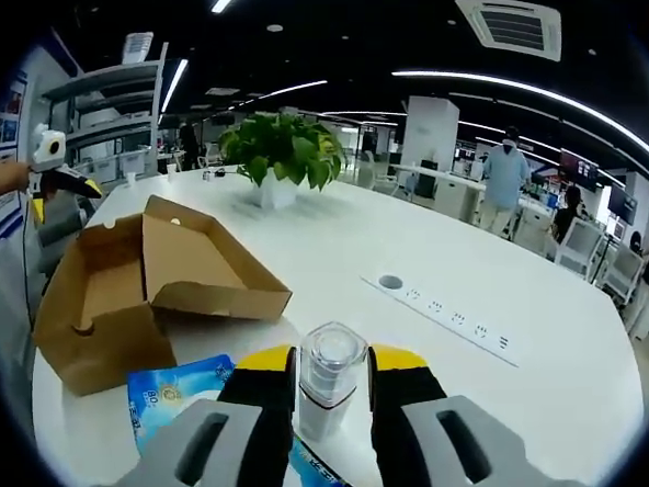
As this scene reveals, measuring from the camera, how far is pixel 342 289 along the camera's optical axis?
0.349 meters

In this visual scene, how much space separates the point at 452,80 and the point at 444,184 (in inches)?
102.60

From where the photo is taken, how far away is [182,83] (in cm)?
366.7

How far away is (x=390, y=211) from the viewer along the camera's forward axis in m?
0.787

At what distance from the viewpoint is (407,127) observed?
4.779 meters

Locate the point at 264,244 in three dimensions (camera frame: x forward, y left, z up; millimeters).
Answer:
(468, 124, -1)

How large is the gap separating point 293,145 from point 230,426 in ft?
1.887

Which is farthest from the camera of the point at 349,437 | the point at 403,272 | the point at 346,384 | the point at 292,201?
the point at 292,201

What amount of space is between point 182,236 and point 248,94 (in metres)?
6.369

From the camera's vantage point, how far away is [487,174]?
6.429ft

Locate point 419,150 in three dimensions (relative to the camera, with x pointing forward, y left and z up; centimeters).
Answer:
(477.8, -220.0, 217.8)

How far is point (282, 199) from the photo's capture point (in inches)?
26.59

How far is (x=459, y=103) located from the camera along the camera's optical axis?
4.064 m

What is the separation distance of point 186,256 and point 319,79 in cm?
546.0

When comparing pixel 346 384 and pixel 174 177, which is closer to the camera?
pixel 346 384

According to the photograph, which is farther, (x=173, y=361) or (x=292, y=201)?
(x=292, y=201)

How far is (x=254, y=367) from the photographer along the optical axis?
0.081 metres

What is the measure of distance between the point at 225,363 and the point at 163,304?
0.072 metres

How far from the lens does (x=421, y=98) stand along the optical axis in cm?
431.1

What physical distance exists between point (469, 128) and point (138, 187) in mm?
6764

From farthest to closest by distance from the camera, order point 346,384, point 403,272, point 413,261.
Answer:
point 413,261 → point 403,272 → point 346,384

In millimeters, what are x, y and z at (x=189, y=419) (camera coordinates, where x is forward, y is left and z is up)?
(45, 41, -52)

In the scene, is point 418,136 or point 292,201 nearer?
point 292,201
